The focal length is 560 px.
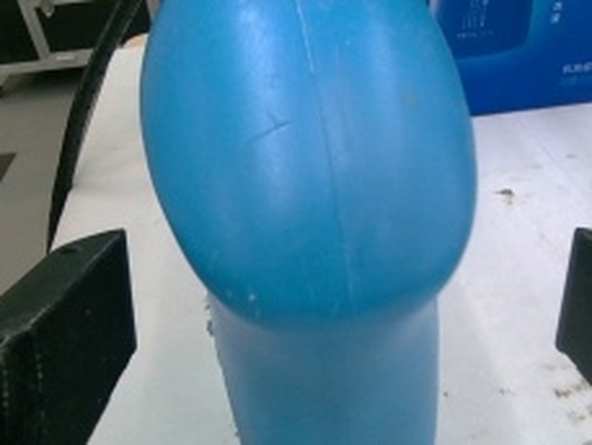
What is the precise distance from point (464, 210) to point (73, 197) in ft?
1.035

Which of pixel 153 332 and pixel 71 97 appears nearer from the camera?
pixel 153 332

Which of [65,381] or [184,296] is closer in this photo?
[65,381]

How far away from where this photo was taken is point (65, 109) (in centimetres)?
183.3

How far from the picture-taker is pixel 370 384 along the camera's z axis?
0.090 metres

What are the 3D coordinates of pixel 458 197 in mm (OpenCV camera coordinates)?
(22, -3, 76)

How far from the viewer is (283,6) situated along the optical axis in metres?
0.074

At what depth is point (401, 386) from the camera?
0.095 meters

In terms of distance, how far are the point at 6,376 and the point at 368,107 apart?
5.4 cm

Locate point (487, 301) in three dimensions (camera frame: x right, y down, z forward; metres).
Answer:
(0.087, 0.036, 0.256)

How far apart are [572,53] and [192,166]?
0.356 metres

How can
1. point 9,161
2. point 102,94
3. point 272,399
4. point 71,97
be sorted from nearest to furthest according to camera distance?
1. point 272,399
2. point 102,94
3. point 9,161
4. point 71,97

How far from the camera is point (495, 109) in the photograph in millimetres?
380

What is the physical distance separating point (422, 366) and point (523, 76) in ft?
1.043

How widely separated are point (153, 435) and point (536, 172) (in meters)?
0.253

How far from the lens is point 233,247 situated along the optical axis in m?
0.072

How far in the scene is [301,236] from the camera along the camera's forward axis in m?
0.070

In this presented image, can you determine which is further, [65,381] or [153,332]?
[153,332]

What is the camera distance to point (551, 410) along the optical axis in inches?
8.33

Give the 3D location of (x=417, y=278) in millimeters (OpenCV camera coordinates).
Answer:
(16, 7, 74)

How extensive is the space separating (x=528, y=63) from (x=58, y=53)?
1.755 meters

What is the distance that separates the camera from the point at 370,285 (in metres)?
0.072

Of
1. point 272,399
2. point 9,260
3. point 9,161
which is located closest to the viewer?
point 272,399
